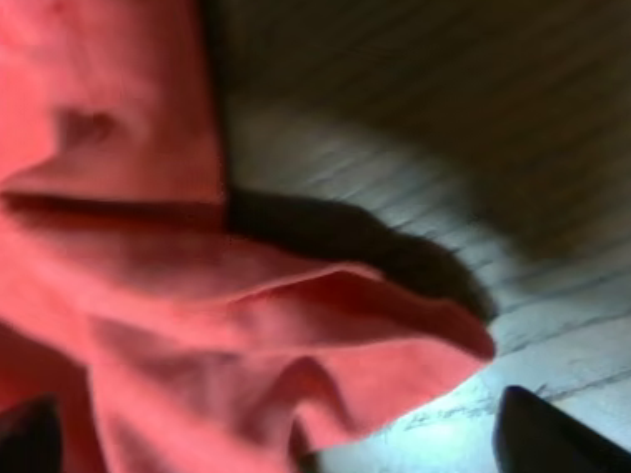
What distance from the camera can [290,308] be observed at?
0.385 feet

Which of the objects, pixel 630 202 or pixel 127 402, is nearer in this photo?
pixel 630 202

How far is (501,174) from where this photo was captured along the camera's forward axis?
0.115 meters

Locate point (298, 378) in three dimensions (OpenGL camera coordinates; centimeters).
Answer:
(-0.4, -3.5, -13.2)

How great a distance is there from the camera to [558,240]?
0.381ft

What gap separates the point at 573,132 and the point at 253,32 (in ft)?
0.227

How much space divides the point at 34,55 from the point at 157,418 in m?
0.091

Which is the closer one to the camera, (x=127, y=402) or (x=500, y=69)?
(x=500, y=69)

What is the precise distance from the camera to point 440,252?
4.84 inches

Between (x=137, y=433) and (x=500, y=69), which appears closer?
(x=500, y=69)

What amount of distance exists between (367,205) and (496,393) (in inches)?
2.12

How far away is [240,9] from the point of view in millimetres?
118

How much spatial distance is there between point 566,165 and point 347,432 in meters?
0.080

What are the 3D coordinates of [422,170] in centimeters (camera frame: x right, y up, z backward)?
(2.3, 1.4, -11.9)

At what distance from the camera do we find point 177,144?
11.7cm

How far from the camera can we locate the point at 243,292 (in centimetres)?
11.5

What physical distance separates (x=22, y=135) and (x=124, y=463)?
0.299 feet

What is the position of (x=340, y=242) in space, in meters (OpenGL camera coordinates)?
(0.006, -0.001, -0.128)

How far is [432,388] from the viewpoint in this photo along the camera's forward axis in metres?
0.127

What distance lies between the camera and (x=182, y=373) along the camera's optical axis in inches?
5.06

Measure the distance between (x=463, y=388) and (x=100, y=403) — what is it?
0.296ft
